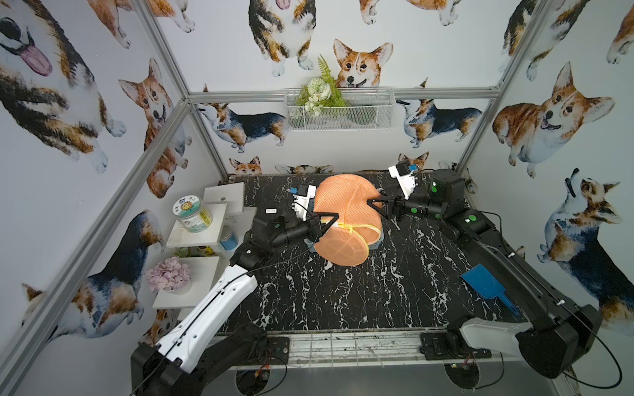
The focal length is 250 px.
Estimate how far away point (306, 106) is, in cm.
83.0
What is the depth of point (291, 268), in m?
0.93
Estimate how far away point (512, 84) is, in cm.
90.0
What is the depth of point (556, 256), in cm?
75.5
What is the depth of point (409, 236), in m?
1.01
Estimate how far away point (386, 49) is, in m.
0.85
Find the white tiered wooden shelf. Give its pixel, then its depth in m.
(196, 266), 0.790 m
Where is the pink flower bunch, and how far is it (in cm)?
(169, 274), 64.3 cm
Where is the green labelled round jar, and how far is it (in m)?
(194, 215), 0.708 m
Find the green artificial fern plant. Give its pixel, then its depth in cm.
(319, 91), 80.3 cm
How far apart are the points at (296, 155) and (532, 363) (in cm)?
106.5
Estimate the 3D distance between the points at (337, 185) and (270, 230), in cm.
20.9
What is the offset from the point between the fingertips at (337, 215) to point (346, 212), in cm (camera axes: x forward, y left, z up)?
0.1, -2.5, 0.8
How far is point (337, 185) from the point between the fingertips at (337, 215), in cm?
8.7
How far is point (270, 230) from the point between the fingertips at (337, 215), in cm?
20.6
